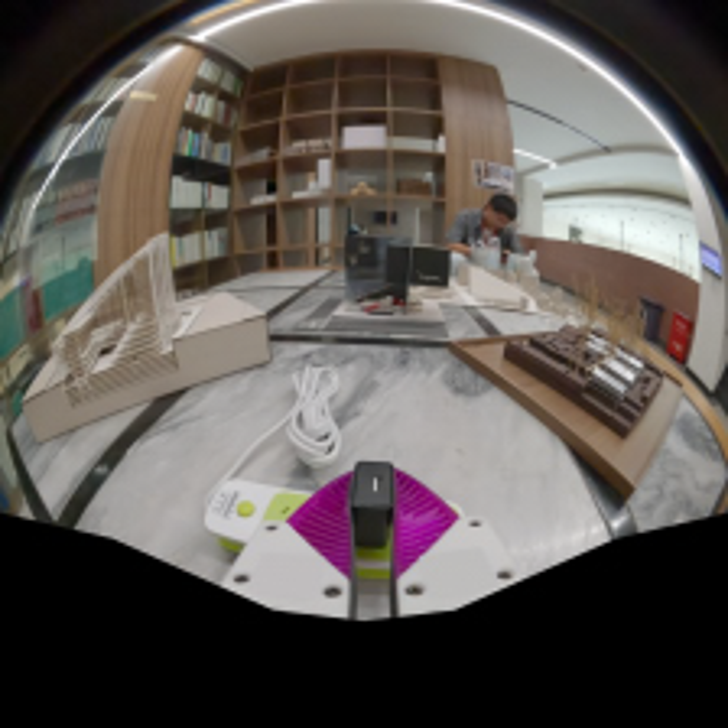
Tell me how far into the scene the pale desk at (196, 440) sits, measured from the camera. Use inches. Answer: Maybe 11.5 in.
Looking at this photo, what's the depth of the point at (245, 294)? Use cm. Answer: Its depth is about 107.8 cm.
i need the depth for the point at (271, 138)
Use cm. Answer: The camera is 233.8 cm from the point at (271, 138).
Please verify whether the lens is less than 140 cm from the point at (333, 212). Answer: No.
